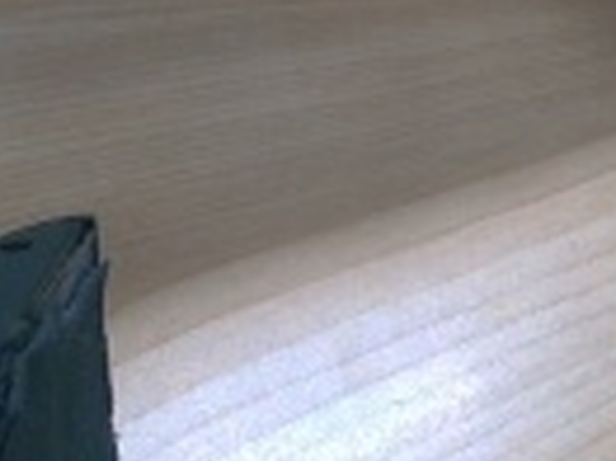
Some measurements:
Operator: What's the distance between the spot at pixel <585, 303> and the spot at pixel <86, 336>?
A) 6 cm B) 10 cm C) 25 cm D) 16 cm
Robot: D
Operator: Is the spot at pixel <86, 336> further back in the scene than the spot at pixel <458, 96>?
A) Yes B) No
Robot: B
Operator: How far back from the lens is the spot at pixel <585, 303>?
A) 65 cm B) 46 cm C) 33 cm D) 23 cm
Robot: D
